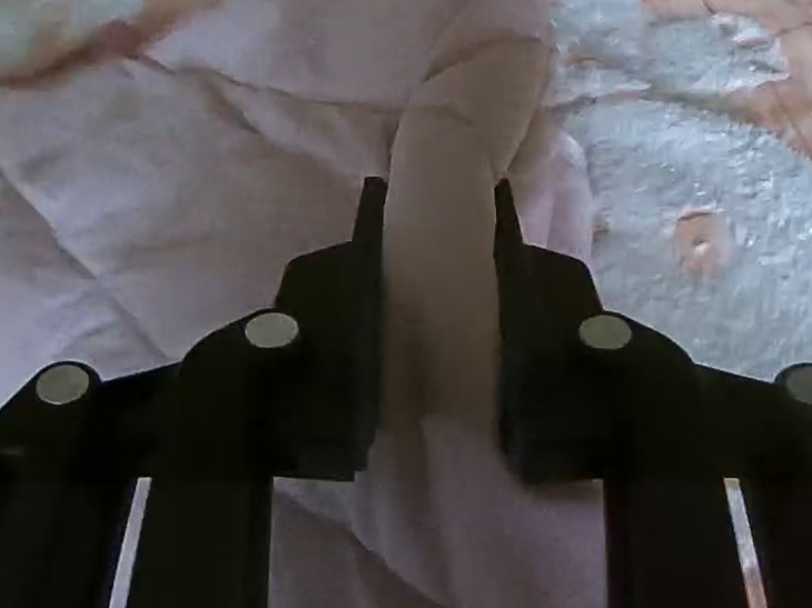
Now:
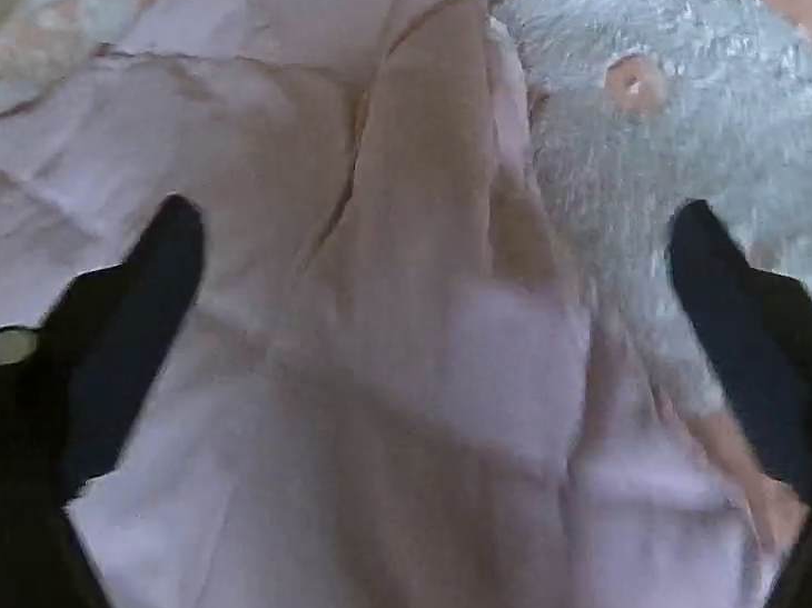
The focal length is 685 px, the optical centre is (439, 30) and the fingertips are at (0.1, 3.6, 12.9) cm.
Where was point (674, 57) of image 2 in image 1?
[747, 226]
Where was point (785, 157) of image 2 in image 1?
out of view
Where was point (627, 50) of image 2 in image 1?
[702, 206]
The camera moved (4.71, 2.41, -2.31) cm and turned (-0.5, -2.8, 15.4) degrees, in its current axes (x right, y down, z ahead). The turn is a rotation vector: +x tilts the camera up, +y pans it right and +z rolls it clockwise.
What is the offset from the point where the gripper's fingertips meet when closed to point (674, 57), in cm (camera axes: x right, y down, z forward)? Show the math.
Match in image 1: (747, 226)
Lens distortion: too large to triangulate
Depth ≈ 22.7 cm
Right of the camera ≈ 8.1 cm
Down from the camera ≈ 0.9 cm
From the fingertips = (right, down, depth) - fingertips = (8.1, 0.9, 22.7) - (0.1, 3.6, 12.9) = (8.0, -2.7, 9.8) cm
Between the fingers? no
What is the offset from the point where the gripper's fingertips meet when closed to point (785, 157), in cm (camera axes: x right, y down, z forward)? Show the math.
Match in image 1: out of view, so can't triangulate
Depth ≈ 18.3 cm
Right of the camera ≈ 10.3 cm
Down from the camera ≈ 3.8 cm
From the fingertips = (right, down, depth) - fingertips = (10.3, 3.8, 18.3) - (0.1, 3.6, 12.9) = (10.2, 0.2, 5.4) cm
Between the fingers? no
